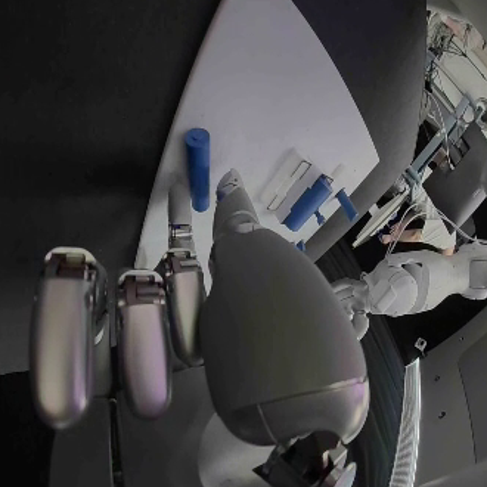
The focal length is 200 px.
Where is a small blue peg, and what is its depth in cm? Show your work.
Position in the image: (199, 168)
Endpoints: (197, 129), (197, 211)
Size in the image = 211 - 129 = 82 px
Physical size ~ 4.8 cm
Distance from the camera = focal length * physical size / size in the image = 200 * 4.8 / 82 = 11.7 cm
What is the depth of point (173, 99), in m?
0.093
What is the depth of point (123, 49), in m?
0.063
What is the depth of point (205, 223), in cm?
18.7
